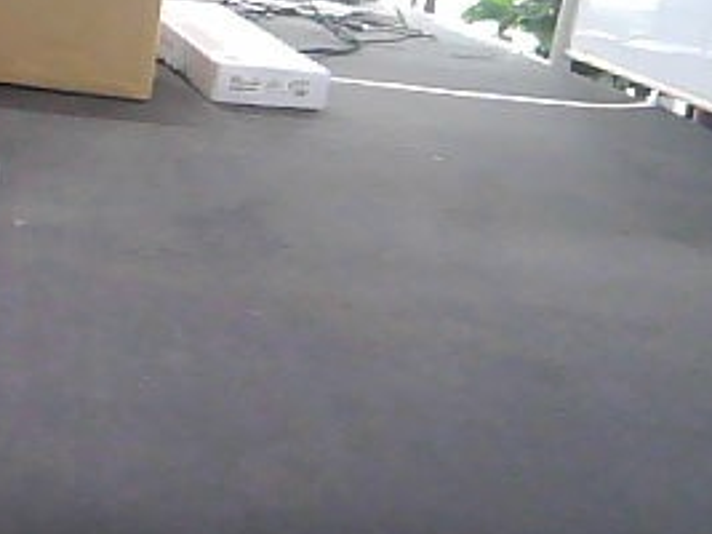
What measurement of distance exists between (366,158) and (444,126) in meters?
0.267

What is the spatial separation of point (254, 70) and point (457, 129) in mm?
246

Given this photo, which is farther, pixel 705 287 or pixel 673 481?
pixel 705 287

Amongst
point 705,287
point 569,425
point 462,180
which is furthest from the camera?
point 462,180

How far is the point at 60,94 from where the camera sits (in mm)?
1428

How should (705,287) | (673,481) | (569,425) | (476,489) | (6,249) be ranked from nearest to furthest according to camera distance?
(476,489) < (673,481) < (569,425) < (6,249) < (705,287)

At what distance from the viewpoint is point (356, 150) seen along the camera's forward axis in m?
1.375

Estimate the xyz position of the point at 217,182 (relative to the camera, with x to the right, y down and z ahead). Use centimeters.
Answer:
(-12.0, -7.3, 114.2)

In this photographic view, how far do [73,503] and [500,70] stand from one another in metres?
1.688

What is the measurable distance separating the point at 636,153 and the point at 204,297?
0.881 m

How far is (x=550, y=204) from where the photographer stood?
126.5 centimetres

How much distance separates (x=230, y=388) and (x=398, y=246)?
1.158 feet

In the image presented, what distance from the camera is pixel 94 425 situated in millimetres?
626

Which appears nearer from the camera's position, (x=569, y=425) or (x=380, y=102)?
(x=569, y=425)

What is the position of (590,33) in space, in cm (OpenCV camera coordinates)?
(38.2, -38.7, 230.4)

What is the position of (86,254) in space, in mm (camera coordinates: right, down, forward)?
(-181, -9, 876)

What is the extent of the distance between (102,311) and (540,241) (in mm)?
456

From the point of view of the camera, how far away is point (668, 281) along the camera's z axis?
1053 millimetres

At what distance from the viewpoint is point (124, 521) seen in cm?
55.3

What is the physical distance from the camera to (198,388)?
2.266 feet

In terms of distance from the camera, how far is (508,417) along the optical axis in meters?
0.723

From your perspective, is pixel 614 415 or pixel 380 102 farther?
pixel 380 102

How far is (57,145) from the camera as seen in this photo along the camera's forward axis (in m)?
1.176
